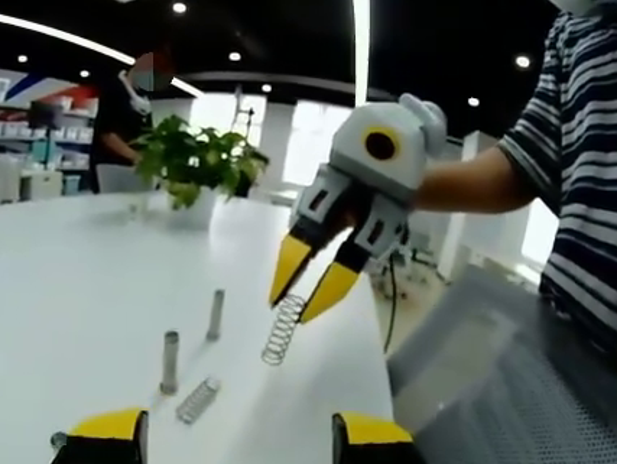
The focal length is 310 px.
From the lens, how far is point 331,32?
3152mm

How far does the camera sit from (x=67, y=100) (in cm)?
365.9

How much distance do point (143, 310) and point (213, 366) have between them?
136 millimetres

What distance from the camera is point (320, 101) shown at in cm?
478.1

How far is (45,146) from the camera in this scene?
2572mm

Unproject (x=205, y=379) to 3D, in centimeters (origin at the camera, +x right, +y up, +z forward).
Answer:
(-8.9, -13.2, 24.1)

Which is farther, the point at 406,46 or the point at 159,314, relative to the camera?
the point at 406,46

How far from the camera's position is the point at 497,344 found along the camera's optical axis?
10.41 inches

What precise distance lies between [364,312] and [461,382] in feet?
0.81

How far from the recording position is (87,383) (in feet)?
0.60

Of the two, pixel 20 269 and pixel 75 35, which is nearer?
pixel 20 269

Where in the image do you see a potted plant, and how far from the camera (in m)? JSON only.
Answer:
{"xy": [197, 164], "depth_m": 0.794}

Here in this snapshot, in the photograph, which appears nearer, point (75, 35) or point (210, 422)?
point (210, 422)

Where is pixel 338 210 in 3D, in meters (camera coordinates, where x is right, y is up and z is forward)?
(0.025, 0.018, 0.246)

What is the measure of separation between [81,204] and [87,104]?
474.7 centimetres

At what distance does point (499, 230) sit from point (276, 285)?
182.28 inches

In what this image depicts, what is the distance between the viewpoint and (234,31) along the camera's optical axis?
3329 mm

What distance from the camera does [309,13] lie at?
2.83 meters
